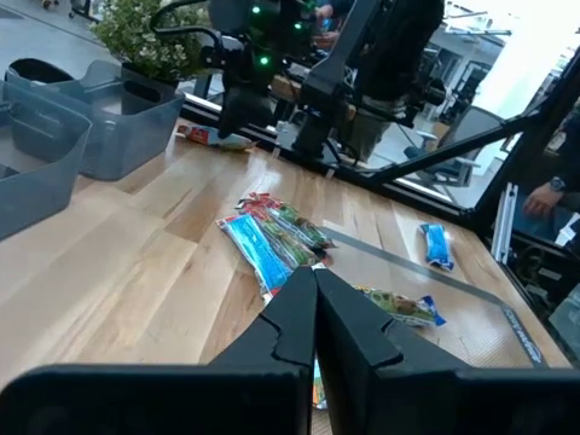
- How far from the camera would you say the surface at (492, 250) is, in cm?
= 70.4
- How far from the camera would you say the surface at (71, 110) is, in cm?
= 38.8
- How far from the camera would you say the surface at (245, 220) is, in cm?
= 42.8
